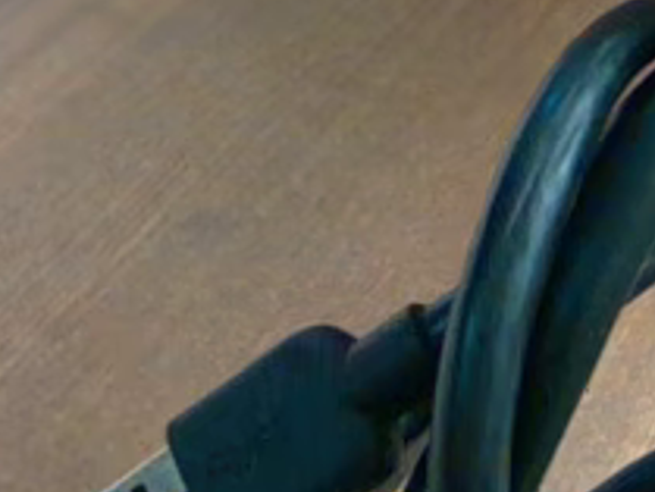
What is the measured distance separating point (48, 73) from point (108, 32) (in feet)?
0.13

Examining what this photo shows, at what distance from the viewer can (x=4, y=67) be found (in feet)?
1.88

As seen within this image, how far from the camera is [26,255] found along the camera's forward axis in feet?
1.63

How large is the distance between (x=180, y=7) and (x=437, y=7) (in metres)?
0.15

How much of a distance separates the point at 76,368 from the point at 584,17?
328 mm

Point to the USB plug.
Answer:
(220, 490)

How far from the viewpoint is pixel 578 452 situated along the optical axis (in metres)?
0.41

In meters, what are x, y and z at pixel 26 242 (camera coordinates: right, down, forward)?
(-0.137, -0.002, 0.500)

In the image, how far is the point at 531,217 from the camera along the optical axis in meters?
0.07

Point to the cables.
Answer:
(503, 314)

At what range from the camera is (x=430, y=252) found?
47.6cm

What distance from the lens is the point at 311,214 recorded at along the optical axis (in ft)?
1.62

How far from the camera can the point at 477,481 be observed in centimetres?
6.9

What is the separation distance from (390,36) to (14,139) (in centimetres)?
20.2

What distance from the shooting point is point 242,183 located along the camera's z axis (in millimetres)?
511

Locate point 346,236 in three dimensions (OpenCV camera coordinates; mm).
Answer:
(11, -5, 486)
